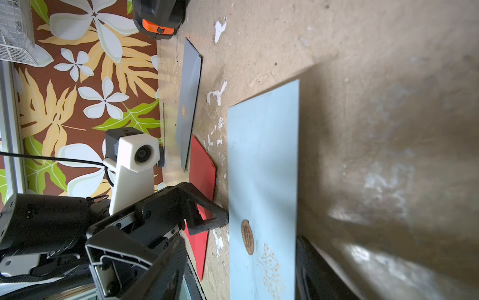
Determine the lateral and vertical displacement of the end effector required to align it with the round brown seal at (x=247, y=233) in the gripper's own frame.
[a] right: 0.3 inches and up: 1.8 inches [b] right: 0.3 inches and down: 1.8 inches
b
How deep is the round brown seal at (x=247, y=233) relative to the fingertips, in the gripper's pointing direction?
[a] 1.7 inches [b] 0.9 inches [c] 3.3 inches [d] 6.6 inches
a
